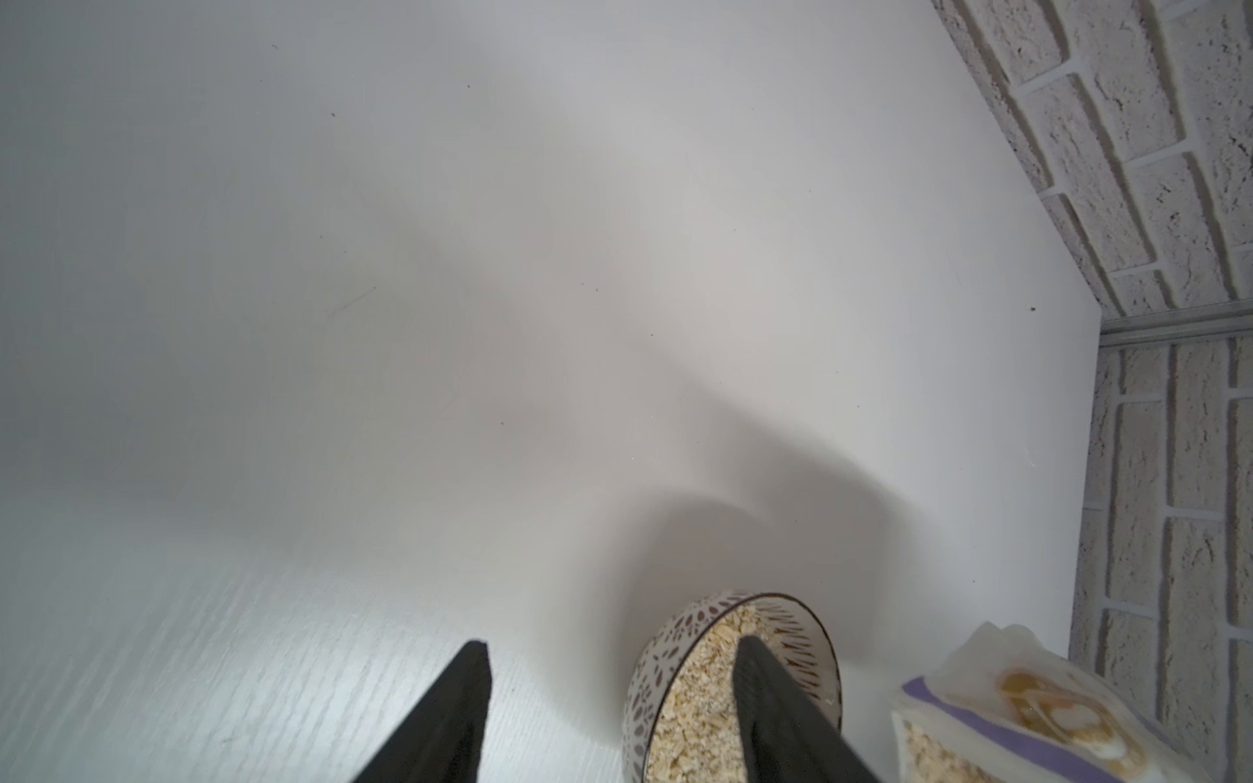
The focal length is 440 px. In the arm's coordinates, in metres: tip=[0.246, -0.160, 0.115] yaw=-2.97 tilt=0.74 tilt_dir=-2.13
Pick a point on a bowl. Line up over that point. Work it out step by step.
Bowl: pixel (811, 664)
Going straight down, the gripper lands at: (491, 543)
Offset right in the image ≈ 0.136 m
Offset up in the image ≈ -0.059 m
Image right, in the arm's axes = (cos(yaw), sin(yaw)) = (cos(-2.97), sin(-2.97)) = (-0.985, -0.171)
Image up, in the arm's axes = (-sin(yaw), cos(yaw)) = (0.171, -0.985)
Move = offset right × image right + offset up × image up = 0.136 × (-0.985, -0.171) + (-0.059) × (0.171, -0.985) = (-0.144, 0.035) m
Target = tip + move = (0.246, -0.160) + (-0.144, 0.035) = (0.102, -0.125) m
Length of the move = √((-0.144)² + 0.035²) = 0.148 m
Lined up before moving (within 0.02 m)? 0.148 ≥ 0.02, so no
